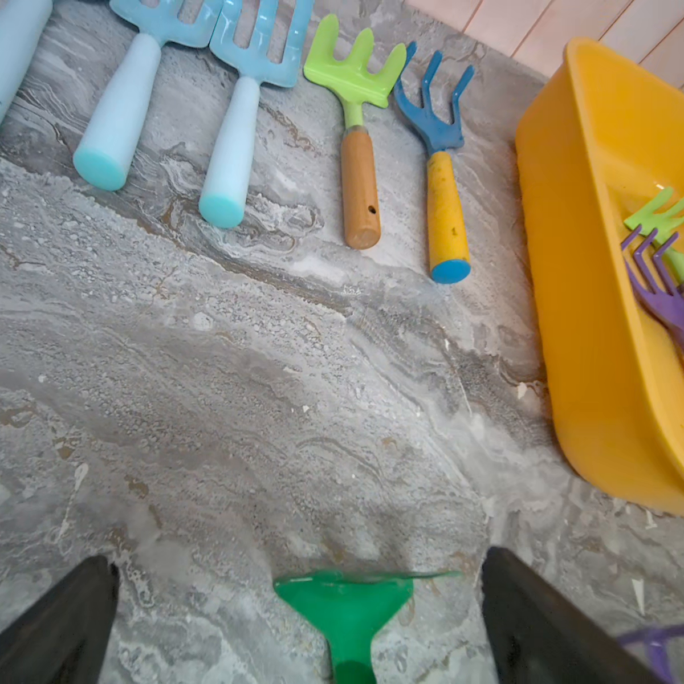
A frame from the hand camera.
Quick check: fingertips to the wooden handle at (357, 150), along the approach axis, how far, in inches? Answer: 8.8 in
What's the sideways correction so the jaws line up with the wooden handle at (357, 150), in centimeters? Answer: right by 4.0 cm
